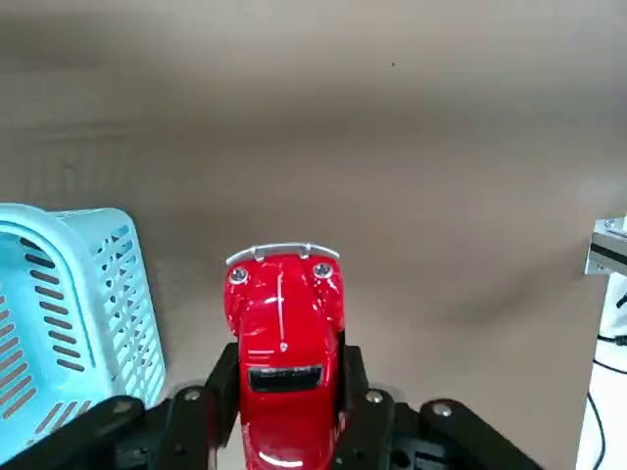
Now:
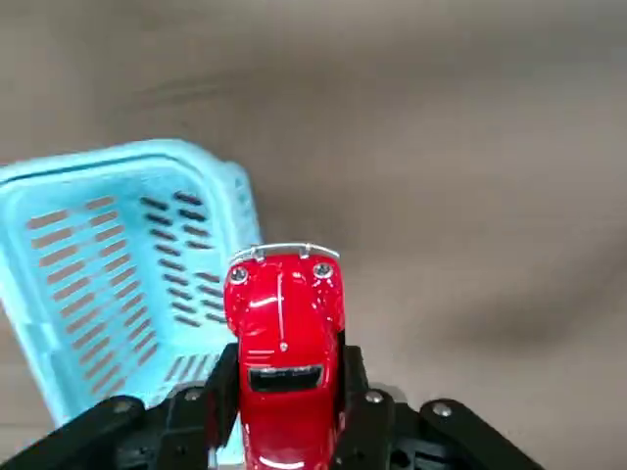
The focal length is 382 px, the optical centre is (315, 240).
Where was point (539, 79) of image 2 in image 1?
[413, 152]
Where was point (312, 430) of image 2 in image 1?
moved
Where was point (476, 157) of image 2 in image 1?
[358, 217]
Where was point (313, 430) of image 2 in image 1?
moved
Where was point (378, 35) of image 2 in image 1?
[266, 99]
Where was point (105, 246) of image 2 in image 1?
out of view
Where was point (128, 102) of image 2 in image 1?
[7, 139]
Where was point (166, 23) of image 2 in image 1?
[50, 65]
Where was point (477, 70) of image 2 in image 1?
[358, 139]
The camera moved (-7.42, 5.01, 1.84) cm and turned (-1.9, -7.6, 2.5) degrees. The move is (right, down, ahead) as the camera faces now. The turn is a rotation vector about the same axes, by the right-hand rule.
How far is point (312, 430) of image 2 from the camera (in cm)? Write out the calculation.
Match in image 1: it moved, so can't triangulate
Depth ≈ 13.3 cm
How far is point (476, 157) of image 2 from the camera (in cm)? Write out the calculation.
Match in image 1: (358, 217)
Lens distortion: small
Without the rotation = (358, 217) rotated by (1.9, 7.6, -2.5) degrees = (409, 201)
Shift in x = 409 - 476 = -67 px
Pixels from centre = 409 - 315 = 94 px
Depth = (focal length · move right - pixels from centre · move ahead) / shift = (382 · (-7.42) - 94 · 1.84) / (-67) = (-2834.44 - 172.96) / (-67) = -3007.4 / (-67) = 44.9 cm
